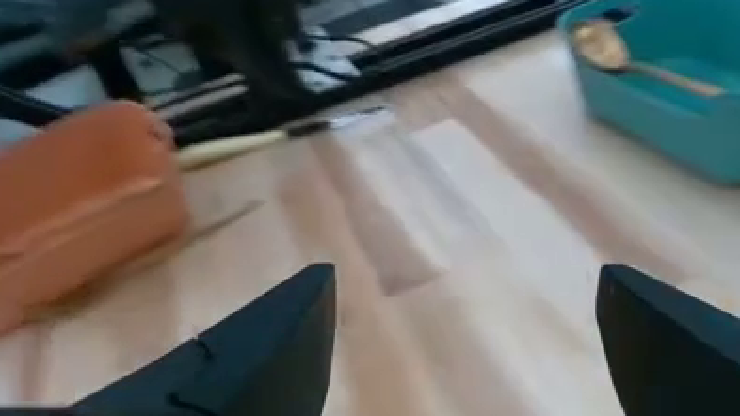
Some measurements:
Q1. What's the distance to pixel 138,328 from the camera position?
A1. Looks like 431 millimeters.

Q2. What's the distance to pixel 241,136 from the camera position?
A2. Looks like 624 millimeters.

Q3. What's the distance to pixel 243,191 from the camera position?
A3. Looks like 546 millimeters.

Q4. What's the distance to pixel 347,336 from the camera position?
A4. Looks like 378 millimeters.

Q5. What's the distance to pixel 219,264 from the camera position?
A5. Looks like 468 millimeters.

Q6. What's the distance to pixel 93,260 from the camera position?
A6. Looks like 486 millimeters.

